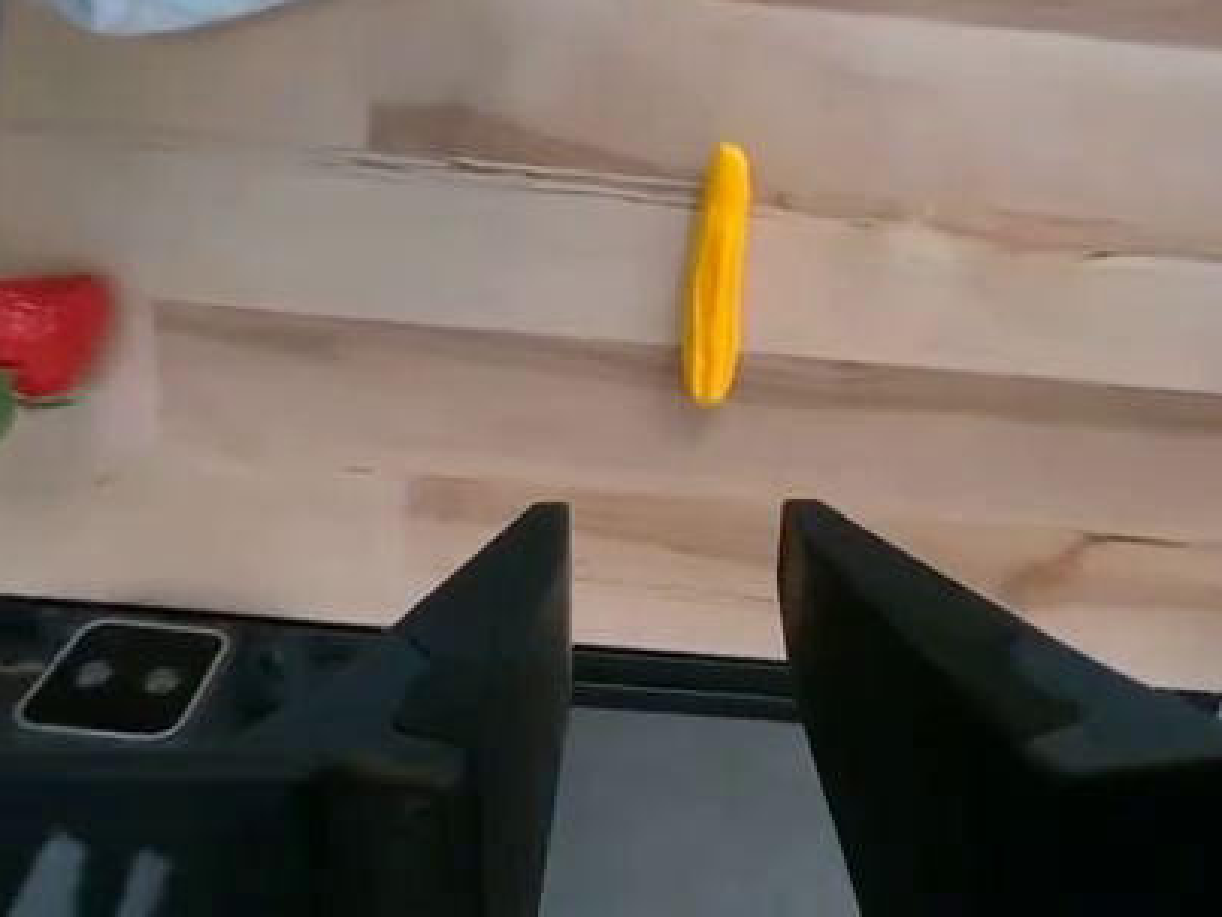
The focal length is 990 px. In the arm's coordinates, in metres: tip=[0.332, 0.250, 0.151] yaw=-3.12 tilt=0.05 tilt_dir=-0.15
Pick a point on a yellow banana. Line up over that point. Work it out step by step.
Yellow banana: pixel (712, 301)
Spot straight below the gripper: (669, 239)
Offset right in the picture ≈ 0.011 m
Offset up in the picture ≈ -0.013 m
Picture right, in the arm's axes = (cos(yaw), sin(yaw)) = (cos(-3.12), sin(-3.12)) = (-1.000, -0.022)
Picture up, in the arm's axes = (-sin(yaw), cos(yaw)) = (0.022, -1.000)
Move = offset right × picture right + offset up × picture up = 0.011 × (-1.000, -0.022) + (-0.013) × (0.022, -1.000) = (-0.011, 0.013) m
Target = tip + move = (0.332, 0.250) + (-0.011, 0.013) = (0.321, 0.263) m
Distance to move = √((-0.011)² + 0.013²) = 0.017 m
Lined up to begin with (within 0.02 m)? 0.017 < 0.02, so yes
